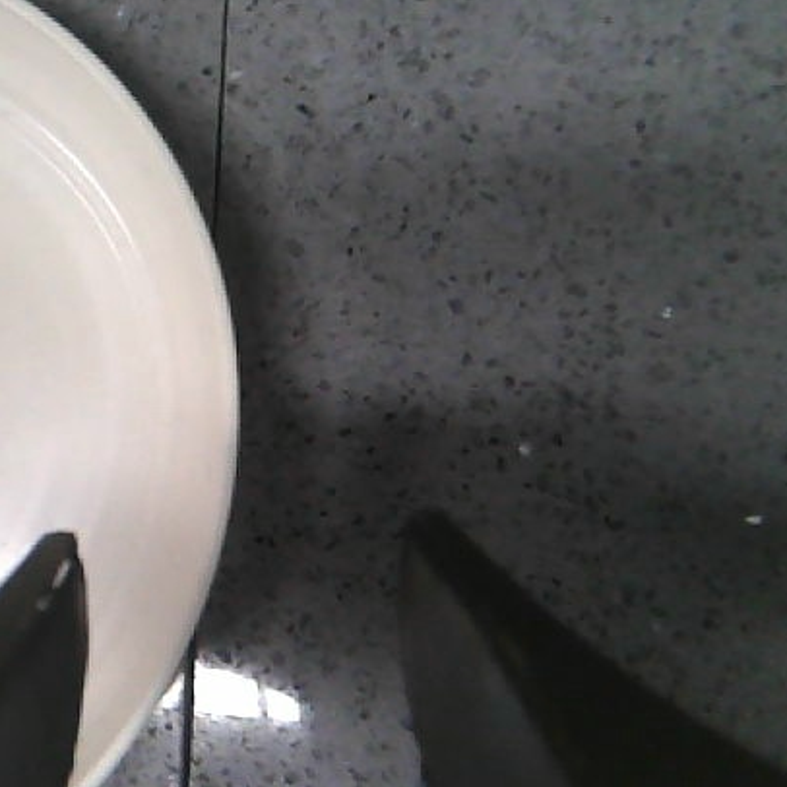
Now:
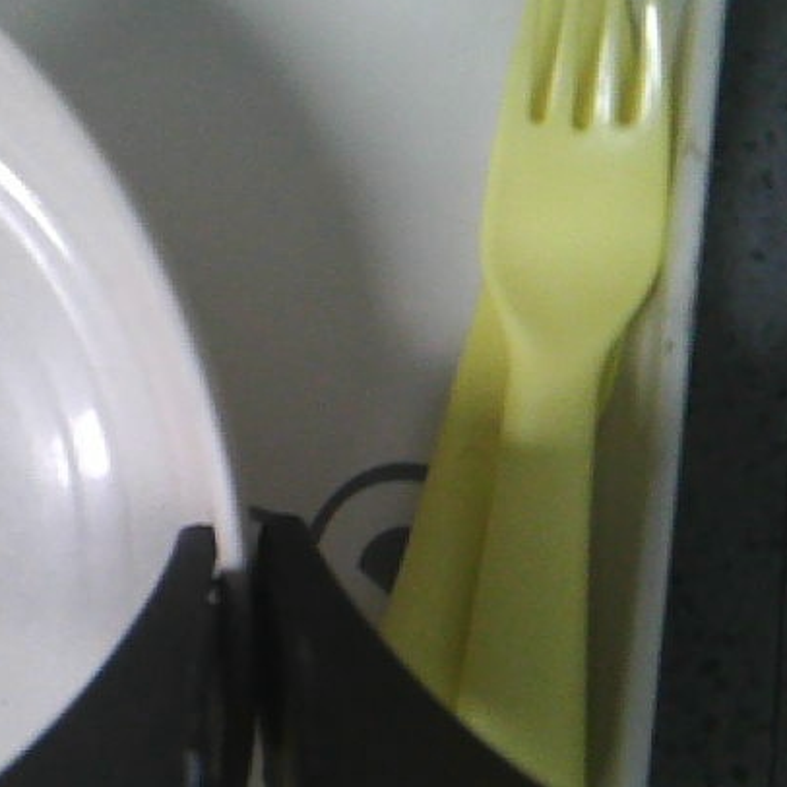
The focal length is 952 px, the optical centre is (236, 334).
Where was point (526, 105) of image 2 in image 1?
out of view
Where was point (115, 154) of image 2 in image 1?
out of view
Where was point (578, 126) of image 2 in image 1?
out of view
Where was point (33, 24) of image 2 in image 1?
out of view
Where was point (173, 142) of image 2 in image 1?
out of view
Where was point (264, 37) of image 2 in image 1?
out of view
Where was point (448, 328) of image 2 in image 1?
out of view
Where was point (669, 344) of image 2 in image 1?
out of view
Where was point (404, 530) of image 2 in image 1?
out of view
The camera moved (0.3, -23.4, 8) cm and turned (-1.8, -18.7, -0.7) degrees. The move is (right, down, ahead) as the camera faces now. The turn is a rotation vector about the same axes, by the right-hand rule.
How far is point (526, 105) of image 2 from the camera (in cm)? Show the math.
Match in image 1: out of view, so can't triangulate
Estimated depth ≈ 14.4 cm
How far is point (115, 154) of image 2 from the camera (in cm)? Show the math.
Match in image 1: out of view, so can't triangulate
Estimated depth ≈ 18.4 cm
